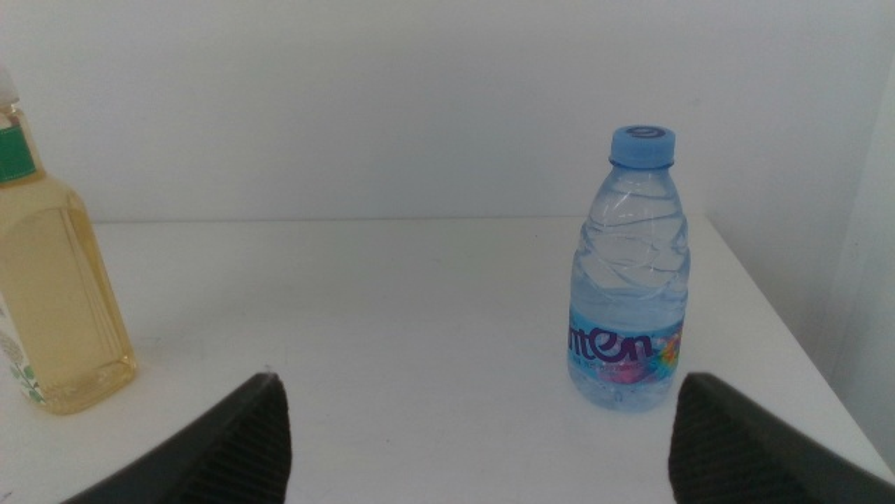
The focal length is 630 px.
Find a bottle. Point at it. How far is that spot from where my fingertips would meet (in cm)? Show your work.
Where the fingertips would meet: pixel (482, 419), depth ~ 11.9 cm
Bottle: pixel (632, 254), depth ~ 33.2 cm
Forward = object depth - fingertip depth = 33.2 - 11.9 = 21.3 cm
Right of the fingertips ~ 9.0 cm
Down from the fingertips ~ -3.0 cm
Total distance = sqrt(forward**2 + right**2 + down**2) = sqrt(21.3**2 + 9.0**2 + (-3.0)**2) = 23.3 cm
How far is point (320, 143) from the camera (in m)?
0.615
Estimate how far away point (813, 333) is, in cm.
69.1
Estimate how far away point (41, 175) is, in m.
0.357
